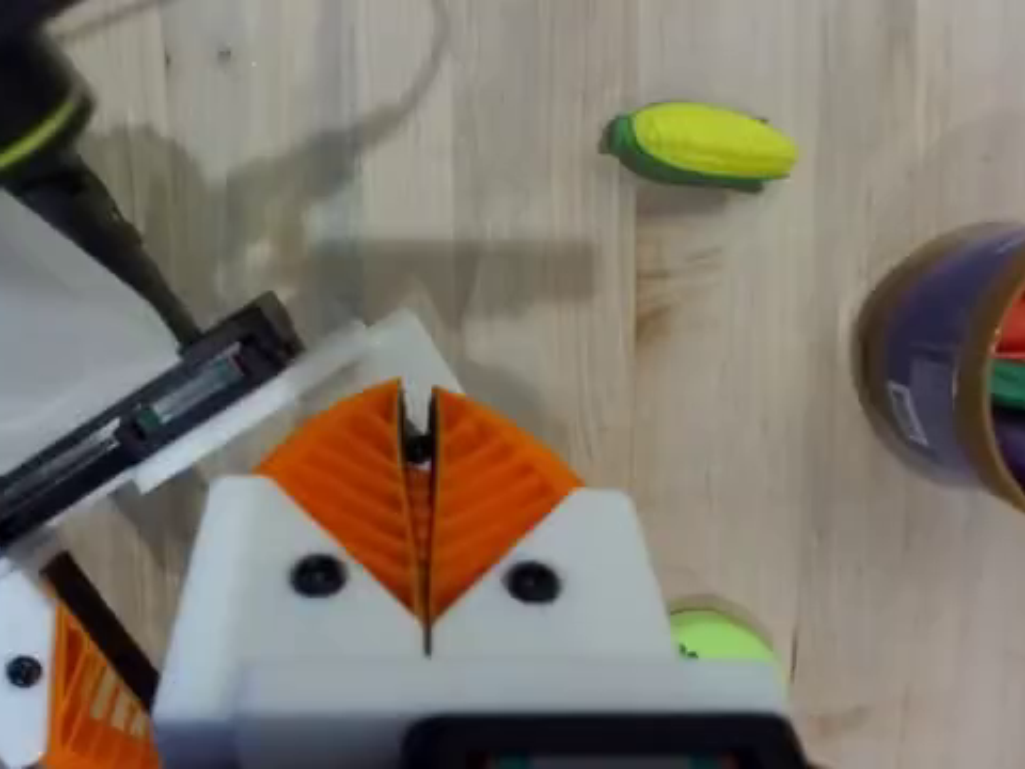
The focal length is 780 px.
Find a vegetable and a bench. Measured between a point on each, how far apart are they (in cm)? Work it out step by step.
Vegetable: at (703, 146), depth: about 36.2 cm
Bench: at (571, 366), depth: about 40.4 cm
Difference in the image plane: about 11.4 cm
Depth difference = 40.4 - 36.2 = 4.2 cm
Distance = sqrt(difference in the image plane^2 + depth difference^2) = sqrt(11.4^2 + 4.2^2) = 12.1 cm
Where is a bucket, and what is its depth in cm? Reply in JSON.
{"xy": [974, 374], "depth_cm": 31.6}
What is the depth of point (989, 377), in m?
0.309
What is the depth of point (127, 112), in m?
0.376
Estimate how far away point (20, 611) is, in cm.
22.1
